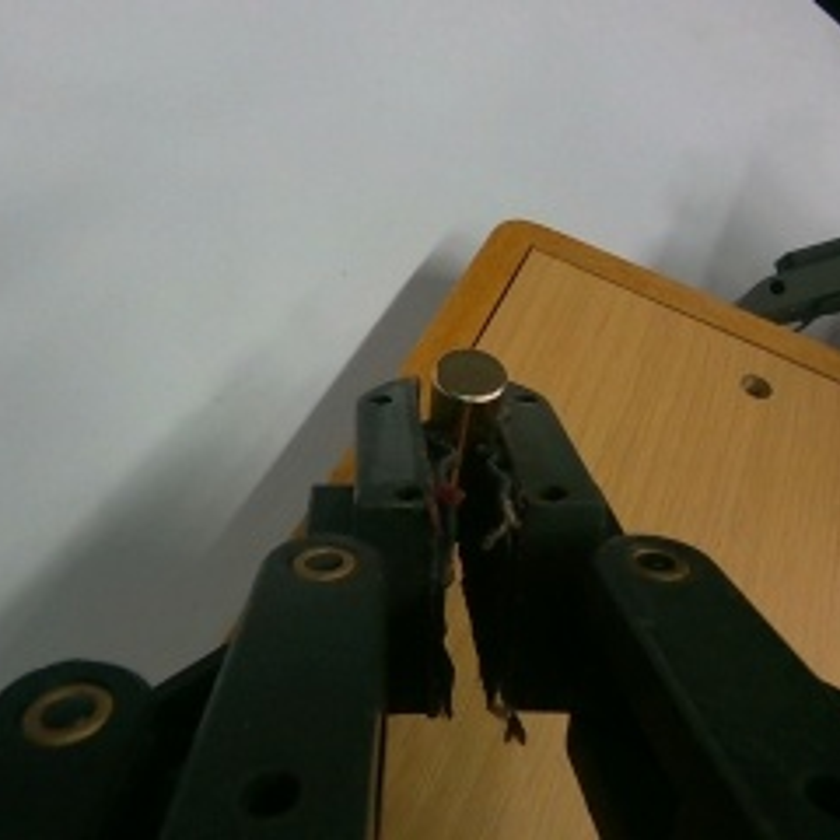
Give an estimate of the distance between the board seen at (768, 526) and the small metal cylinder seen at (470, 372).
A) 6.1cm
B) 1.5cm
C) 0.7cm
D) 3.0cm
A)

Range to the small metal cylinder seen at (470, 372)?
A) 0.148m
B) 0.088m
B)

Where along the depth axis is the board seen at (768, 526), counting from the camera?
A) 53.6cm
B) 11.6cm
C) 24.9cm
B)

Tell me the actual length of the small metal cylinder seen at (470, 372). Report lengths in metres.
0.011m

